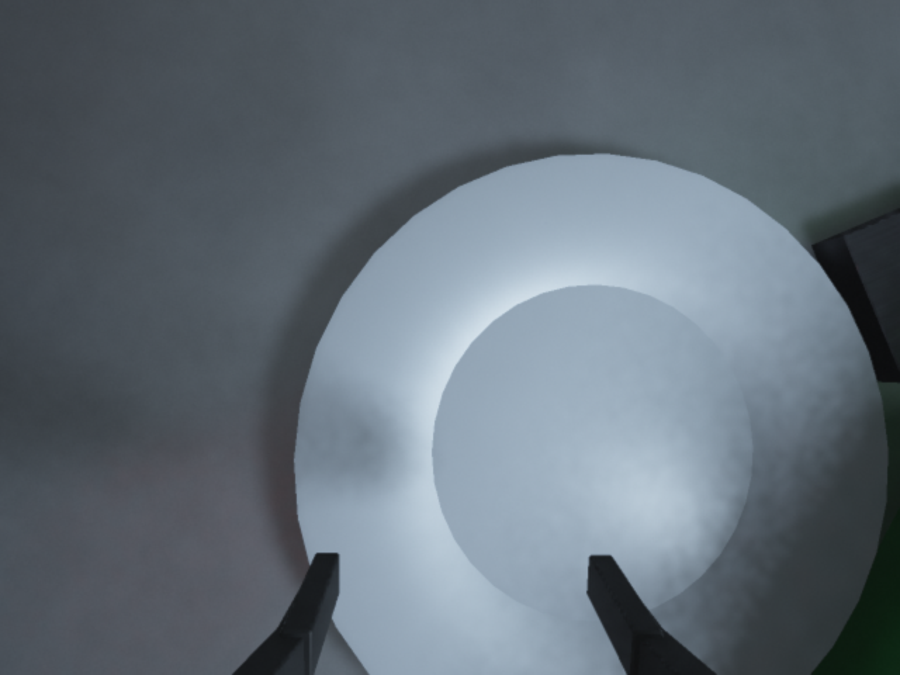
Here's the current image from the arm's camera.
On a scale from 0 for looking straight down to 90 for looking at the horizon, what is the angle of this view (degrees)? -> 7°
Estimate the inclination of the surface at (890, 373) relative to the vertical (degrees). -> 0°
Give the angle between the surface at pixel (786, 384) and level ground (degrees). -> 17°
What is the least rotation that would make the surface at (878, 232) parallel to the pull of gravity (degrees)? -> 89°
